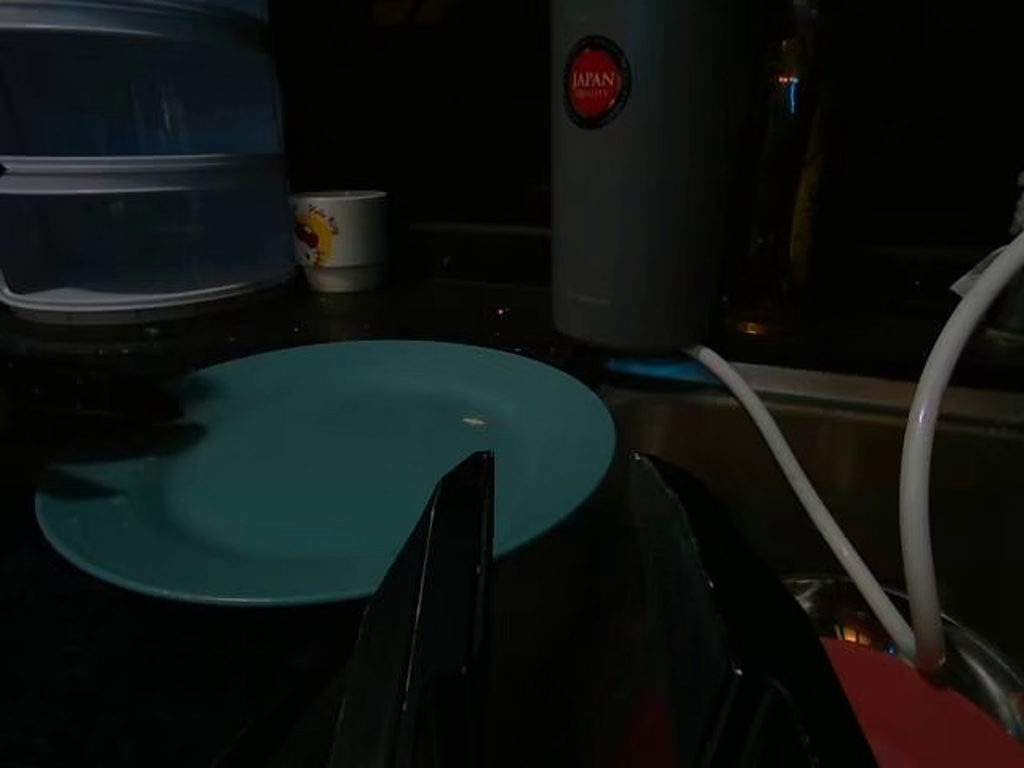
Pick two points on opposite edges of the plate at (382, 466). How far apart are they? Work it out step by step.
Real size ≈ 19.4 cm
Edge pixels: (36, 505), (615, 441)
Apparent size = √((615 − 36)² + (505 − 441)²) = 583 px
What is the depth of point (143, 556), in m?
0.19
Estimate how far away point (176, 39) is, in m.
0.43
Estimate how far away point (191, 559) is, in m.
0.19
